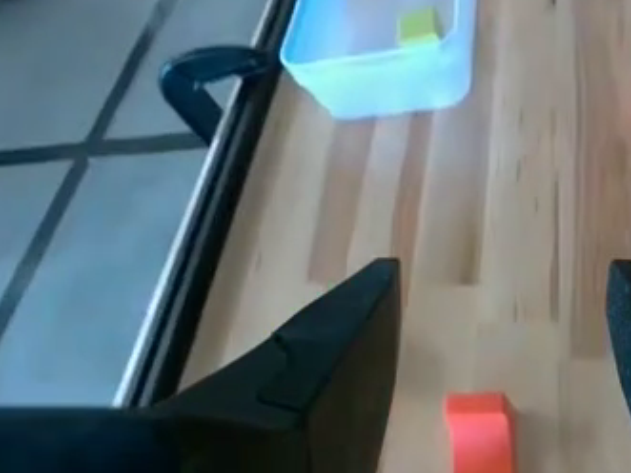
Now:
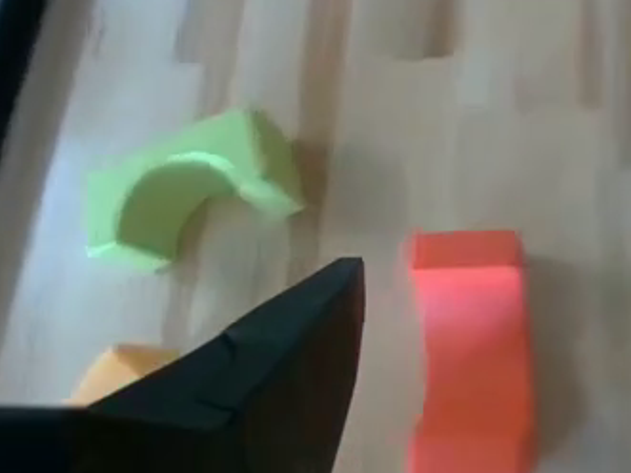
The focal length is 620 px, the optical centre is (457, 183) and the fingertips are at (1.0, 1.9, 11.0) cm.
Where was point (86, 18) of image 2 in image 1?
[251, 250]
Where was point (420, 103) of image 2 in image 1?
[455, 313]
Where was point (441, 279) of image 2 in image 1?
[462, 420]
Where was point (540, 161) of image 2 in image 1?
[524, 352]
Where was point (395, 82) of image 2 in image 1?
[440, 301]
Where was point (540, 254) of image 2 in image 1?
[523, 412]
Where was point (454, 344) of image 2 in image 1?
[469, 462]
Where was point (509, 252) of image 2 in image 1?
[502, 404]
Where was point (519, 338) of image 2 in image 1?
[507, 458]
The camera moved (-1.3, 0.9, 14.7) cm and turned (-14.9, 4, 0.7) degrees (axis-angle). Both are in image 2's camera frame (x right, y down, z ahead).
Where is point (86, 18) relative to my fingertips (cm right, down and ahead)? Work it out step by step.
Same point in image 1: (251, 250)
Lens distortion: small
Corrected for the turn = (251, 250) rotated by (14.9, -4, -0.7) degrees = (200, 90)
Parallax in x = 200 - 86 = 114 px
Pixels from centre = 200 - 457 = -257 px
Depth = (focal length * move right - pixels from centre * move ahead) / parallax = (620 * (-1.3) - (-257) * 14.7) / 114 = (-806 - (-3777.9)) / 114 = 2971.9 / 114 = 26.1 cm
Right of the camera ~ -15.8 cm
Down from the camera ~ -7.0 cm
Offset = (right, down, depth) - fingertips = (-15.8, -7.0, 26.1) - (1.0, 1.9, 11.0) = (-16.8, -8.9, 15.1) cm
If I closed now, would that point be between the fingertips? no
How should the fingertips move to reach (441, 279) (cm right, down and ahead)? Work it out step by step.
Same point in image 1: (462, 420)
Lens distortion: small, but the point shifts too little to triangulate reliably
Depth ~ 16.2 cm
Right of the camera = (x - centre x) * depth / focal length = (441 - 457) * 16.2 / 620 = -0.4 cm
Down from the camera = (y - centre y) * depth / focal length = (279 - 183) * 16.2 / 620 = 2.5 cm
Offset = (right, down, depth) - fingertips = (-0.4, 2.5, 16.2) - (1.0, 1.9, 11.0) = (-1.4, 0.6, 5.2) cm
If I closed now, would that point be between the fingertips? no
